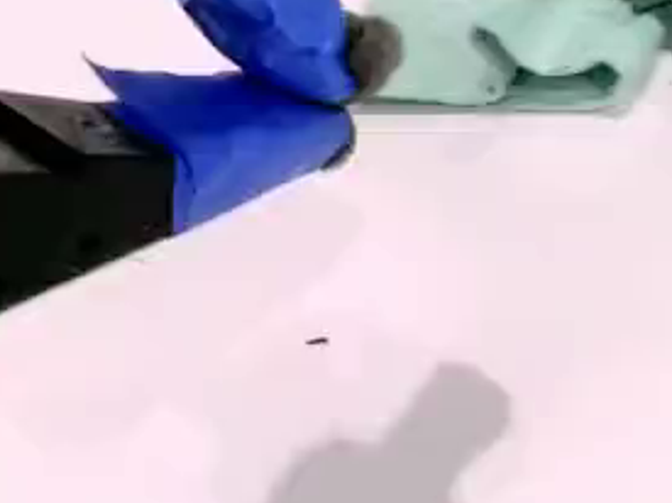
What depth does the camera see pixel (485,150) at (cm)? Reply in plain English. Answer: Pixel (485,150) is at a depth of 14.8cm.
Can you estimate how far pixel (443,482) is from pixel (485,150) (cm)? Reply in plain English. Answer: Between pixel (485,150) and pixel (443,482), the distance is 5.0cm.
Depth to pixel (626,199), please. [cm] Reply in plain English. Answer: Measured from the camera, pixel (626,199) is 13.3cm away.
Distance from camera to pixel (548,186): does it exceed 7cm? (yes/no) Answer: Yes
How far into the scene is pixel (639,247), counting from the camera (cm)? Reply in plain English. Answer: Pixel (639,247) lies at roughly 13.1cm from the camera.
What is the depth value of pixel (443,482) (cm)? Reply in plain English. Answer: Relative to the camera, pixel (443,482) sits at a depth of 14.1cm.
